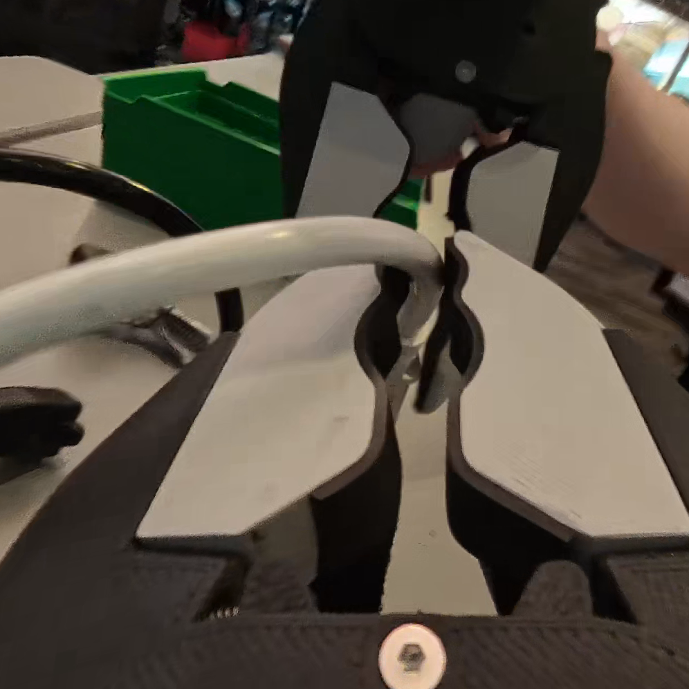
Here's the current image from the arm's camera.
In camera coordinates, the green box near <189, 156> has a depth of 0.479 metres.
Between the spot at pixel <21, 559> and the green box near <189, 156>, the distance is 0.455 metres.
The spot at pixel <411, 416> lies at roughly 0.401 metres from the camera.
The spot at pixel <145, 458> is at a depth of 0.081 metres.
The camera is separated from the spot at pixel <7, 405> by 0.257 metres.
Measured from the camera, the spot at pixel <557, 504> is 0.067 metres away.
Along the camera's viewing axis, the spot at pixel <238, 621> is 0.059 metres out.
